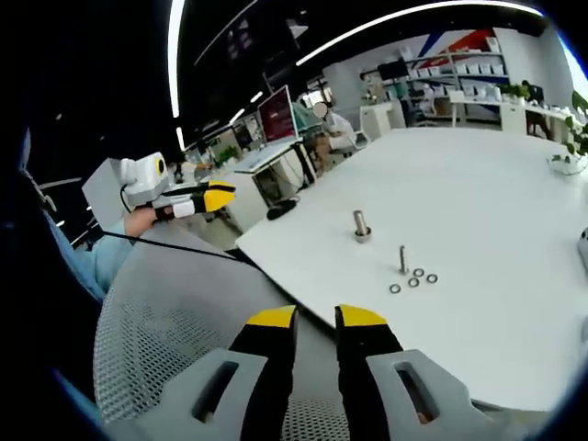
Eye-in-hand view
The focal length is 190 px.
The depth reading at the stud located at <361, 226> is 0.39 meters.
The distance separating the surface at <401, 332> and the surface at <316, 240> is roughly 0.30 meters.
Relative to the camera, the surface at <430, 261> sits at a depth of 0.29 meters.
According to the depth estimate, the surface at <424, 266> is 0.28 meters from the camera.
